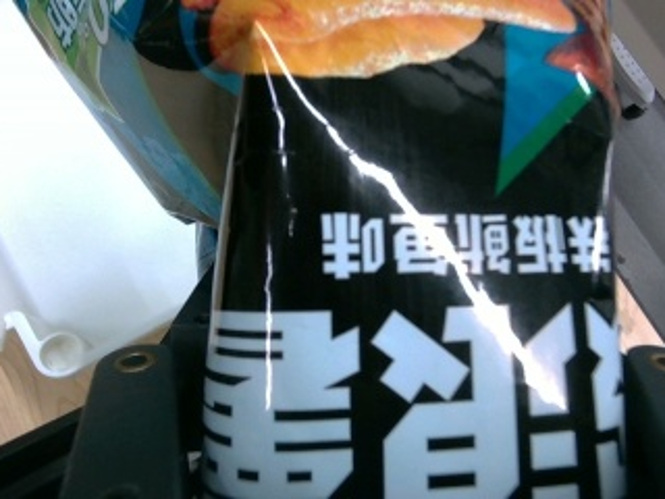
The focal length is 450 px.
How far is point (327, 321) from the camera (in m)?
0.057
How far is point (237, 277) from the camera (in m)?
0.059
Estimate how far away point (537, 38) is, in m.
0.060
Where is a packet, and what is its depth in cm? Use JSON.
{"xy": [414, 354], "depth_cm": 5.8}
